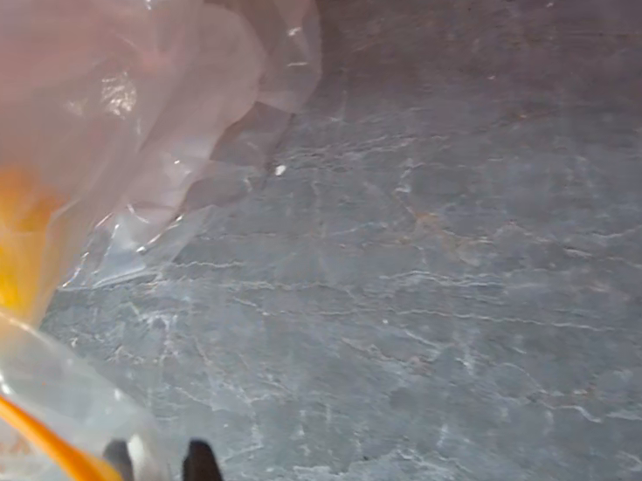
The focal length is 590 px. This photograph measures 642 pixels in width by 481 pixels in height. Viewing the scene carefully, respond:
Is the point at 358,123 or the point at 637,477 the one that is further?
the point at 358,123

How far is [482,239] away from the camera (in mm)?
405

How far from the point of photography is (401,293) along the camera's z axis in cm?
40.0

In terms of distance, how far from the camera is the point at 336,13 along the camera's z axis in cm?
43.9

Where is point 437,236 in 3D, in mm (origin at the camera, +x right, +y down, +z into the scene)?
(67, -6, 406)

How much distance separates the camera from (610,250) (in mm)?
403

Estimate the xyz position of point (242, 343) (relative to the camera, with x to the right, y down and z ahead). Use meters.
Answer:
(-0.054, 0.061, 0.395)

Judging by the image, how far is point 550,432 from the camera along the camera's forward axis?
385mm

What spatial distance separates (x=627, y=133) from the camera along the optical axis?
417 mm

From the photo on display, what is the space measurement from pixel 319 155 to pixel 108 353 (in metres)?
0.193

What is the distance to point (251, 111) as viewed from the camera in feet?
1.387

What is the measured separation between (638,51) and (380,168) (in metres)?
0.173

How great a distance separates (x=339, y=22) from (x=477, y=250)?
0.175 meters

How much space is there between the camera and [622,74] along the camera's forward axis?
1.392 ft

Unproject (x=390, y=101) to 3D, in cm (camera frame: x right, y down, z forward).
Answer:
(4.4, -9.1, 42.4)

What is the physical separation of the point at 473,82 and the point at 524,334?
0.152 metres

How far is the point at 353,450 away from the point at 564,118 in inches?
9.18

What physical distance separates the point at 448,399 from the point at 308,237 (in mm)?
118

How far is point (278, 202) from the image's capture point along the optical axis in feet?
1.353

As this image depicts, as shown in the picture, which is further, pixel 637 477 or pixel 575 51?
pixel 575 51
